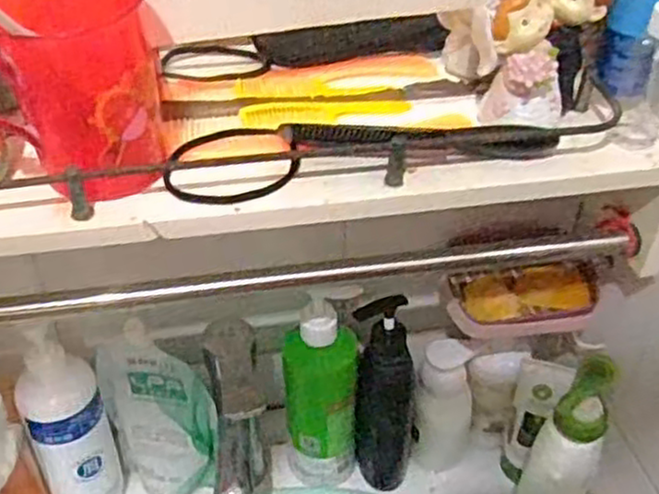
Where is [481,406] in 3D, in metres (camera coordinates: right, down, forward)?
(0.142, 0.149, 0.700)

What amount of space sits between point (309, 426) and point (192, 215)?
296 mm

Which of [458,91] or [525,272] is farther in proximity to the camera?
[525,272]

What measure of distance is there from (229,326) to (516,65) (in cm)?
30.6

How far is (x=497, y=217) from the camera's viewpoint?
619mm

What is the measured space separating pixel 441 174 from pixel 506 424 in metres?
0.32

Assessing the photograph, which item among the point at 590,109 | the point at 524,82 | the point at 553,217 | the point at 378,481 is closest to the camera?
the point at 524,82

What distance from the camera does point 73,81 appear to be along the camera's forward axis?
1.262 feet

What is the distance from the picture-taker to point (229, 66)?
555 millimetres

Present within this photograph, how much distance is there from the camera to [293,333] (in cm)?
62.9

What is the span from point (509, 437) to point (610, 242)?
23.5cm

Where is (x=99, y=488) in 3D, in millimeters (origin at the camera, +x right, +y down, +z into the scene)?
(-214, 224, 682)

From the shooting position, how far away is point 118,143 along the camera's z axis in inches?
16.30

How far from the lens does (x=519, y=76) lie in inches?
18.27

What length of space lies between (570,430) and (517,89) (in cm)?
26.2

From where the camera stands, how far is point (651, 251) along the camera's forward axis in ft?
1.77

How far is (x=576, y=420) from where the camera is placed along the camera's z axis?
1.814 ft

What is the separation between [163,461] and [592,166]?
0.45m

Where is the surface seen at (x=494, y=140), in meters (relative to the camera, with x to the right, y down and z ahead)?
(0.102, -0.066, 0.465)

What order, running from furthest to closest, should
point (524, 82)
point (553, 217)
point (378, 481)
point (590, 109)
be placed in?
point (378, 481) > point (553, 217) > point (590, 109) > point (524, 82)

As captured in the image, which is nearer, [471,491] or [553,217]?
[553,217]

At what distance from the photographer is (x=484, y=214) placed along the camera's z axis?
62.1 cm

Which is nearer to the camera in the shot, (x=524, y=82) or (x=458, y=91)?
(x=524, y=82)
